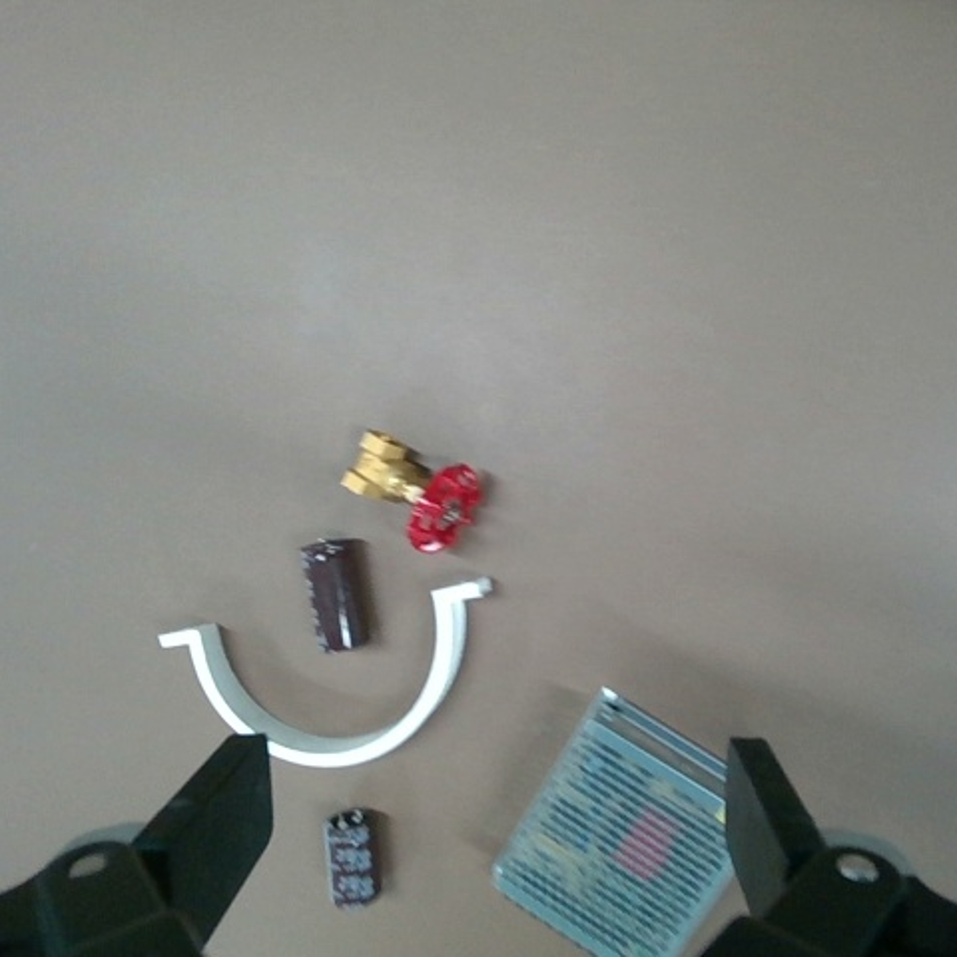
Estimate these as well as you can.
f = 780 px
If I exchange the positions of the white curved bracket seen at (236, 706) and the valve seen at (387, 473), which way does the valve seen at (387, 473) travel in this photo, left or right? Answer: left
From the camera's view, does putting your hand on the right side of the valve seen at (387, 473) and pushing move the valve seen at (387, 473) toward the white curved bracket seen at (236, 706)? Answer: yes
